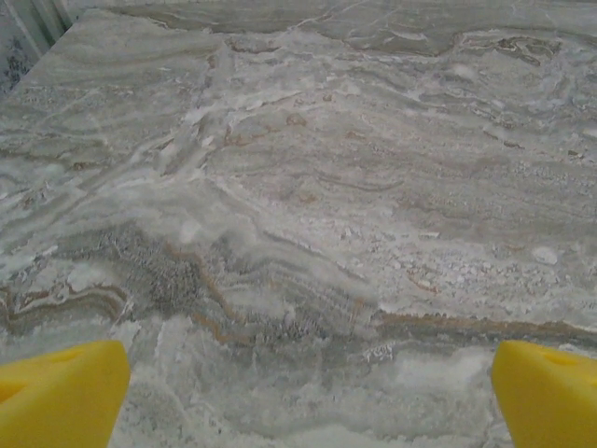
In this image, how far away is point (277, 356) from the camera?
15.0cm

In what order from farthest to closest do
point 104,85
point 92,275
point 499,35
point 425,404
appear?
1. point 499,35
2. point 104,85
3. point 92,275
4. point 425,404

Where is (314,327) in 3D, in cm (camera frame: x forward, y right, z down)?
(15.7, 0.5, 4.4)

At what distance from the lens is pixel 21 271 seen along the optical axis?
7.18 inches

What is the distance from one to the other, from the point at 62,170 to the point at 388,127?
0.212 m

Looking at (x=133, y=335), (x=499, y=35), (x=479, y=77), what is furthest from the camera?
(x=499, y=35)

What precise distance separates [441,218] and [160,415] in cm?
15.6

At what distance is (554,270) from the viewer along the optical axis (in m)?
0.168

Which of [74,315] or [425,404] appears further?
[74,315]

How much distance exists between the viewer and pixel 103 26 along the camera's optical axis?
36.7 centimetres

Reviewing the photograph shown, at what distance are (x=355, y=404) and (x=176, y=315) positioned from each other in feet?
0.279

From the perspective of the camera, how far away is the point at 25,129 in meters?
0.261

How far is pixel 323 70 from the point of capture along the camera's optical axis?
29.2 centimetres

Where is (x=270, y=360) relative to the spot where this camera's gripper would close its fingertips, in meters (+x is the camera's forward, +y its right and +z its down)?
(0.056, -0.014, 0.020)

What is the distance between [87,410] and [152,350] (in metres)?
0.077

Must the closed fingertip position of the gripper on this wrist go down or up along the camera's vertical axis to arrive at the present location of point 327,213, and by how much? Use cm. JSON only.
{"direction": "up", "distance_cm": 4.1}

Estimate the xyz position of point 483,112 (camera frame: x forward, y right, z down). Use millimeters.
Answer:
(247, 123, -76)

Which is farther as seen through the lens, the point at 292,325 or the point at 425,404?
the point at 292,325

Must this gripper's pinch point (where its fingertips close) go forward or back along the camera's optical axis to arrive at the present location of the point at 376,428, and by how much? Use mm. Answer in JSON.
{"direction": "forward", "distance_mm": 38}

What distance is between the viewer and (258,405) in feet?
0.453

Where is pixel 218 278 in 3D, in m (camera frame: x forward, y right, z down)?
(0.174, -0.040, 0.026)

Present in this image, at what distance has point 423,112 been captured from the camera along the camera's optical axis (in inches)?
9.83

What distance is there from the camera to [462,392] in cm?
13.7

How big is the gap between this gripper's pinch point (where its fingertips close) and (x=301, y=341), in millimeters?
62

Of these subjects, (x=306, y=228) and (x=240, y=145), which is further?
(x=240, y=145)

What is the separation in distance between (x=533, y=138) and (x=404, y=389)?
0.181m

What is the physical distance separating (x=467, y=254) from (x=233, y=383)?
12.2 cm
